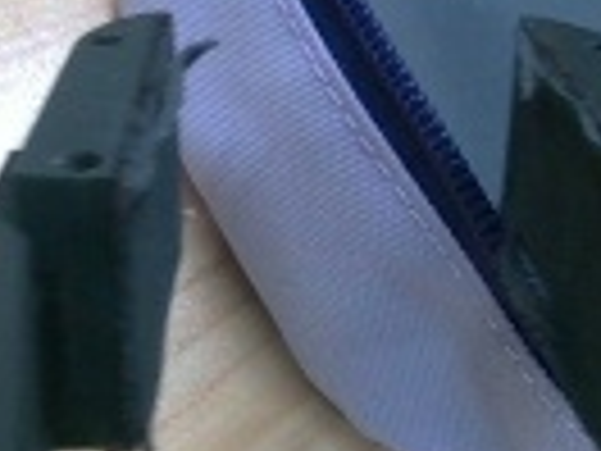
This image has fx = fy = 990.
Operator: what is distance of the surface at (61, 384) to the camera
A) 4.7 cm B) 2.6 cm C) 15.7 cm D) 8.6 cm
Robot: D
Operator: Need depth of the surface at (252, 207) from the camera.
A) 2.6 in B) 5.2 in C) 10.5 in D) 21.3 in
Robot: B
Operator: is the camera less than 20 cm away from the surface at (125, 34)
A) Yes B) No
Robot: A
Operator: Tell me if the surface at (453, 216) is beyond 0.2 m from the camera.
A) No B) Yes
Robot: A
